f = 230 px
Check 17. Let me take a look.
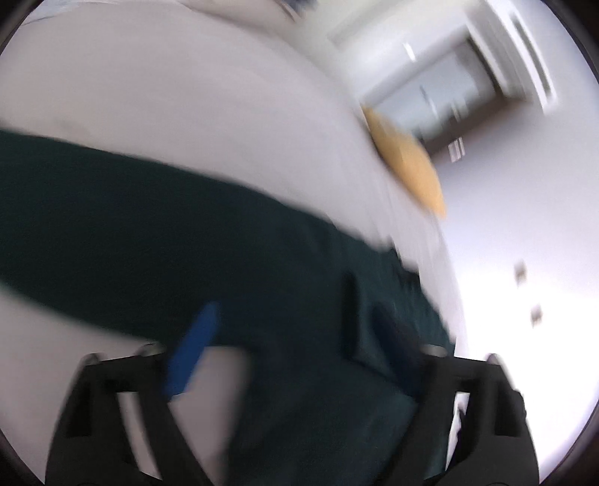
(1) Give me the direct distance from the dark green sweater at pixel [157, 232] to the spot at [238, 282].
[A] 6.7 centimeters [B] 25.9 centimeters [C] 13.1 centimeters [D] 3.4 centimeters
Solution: [A]
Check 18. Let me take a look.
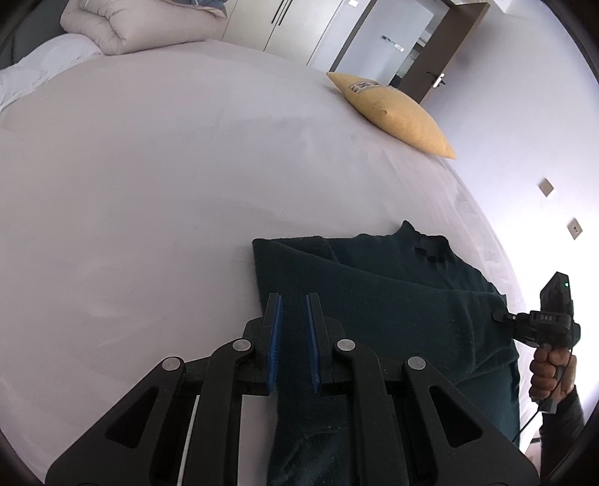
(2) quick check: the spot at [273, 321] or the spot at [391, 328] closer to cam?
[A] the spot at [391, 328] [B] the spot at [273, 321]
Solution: [B]
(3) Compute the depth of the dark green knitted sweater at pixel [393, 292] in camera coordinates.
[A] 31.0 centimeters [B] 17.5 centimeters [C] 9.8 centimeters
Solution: [B]
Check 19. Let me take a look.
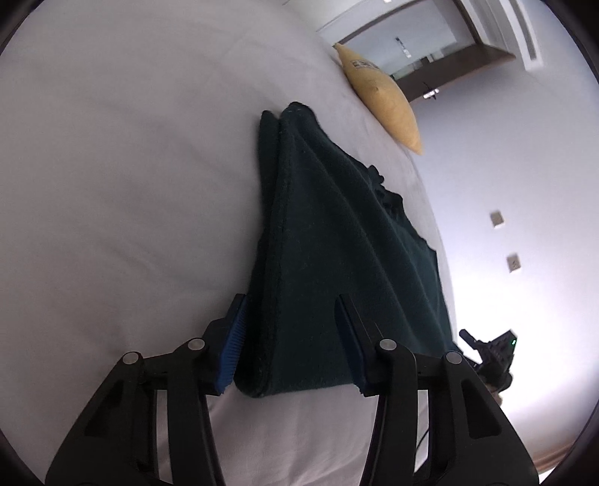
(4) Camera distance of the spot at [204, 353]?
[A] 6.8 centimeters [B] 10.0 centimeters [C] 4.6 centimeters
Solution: [A]
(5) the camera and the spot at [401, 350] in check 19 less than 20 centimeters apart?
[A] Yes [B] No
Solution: [A]
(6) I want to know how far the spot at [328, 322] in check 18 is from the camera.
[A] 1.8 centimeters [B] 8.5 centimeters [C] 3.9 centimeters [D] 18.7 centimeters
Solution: [B]
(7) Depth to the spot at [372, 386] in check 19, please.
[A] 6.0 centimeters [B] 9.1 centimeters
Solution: [A]
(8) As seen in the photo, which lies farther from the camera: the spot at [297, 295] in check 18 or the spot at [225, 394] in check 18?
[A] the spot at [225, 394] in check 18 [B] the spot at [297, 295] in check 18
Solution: [B]
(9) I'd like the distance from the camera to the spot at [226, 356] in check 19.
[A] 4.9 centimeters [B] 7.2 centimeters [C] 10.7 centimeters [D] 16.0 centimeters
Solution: [B]
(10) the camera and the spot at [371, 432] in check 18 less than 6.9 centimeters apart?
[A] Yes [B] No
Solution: [A]
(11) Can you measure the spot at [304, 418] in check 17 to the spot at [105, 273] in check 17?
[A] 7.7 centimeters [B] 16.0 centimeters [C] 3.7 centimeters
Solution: [B]
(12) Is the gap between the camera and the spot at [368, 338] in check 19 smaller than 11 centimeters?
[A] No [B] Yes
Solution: [B]
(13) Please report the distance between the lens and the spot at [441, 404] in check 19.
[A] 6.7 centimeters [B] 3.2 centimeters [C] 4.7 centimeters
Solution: [C]
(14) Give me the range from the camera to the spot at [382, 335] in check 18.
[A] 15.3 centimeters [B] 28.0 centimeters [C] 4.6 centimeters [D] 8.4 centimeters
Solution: [A]
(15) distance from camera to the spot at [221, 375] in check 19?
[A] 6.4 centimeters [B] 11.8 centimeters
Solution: [A]
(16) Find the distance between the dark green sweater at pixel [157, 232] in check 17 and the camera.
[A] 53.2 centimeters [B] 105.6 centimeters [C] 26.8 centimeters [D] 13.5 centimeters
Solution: [D]
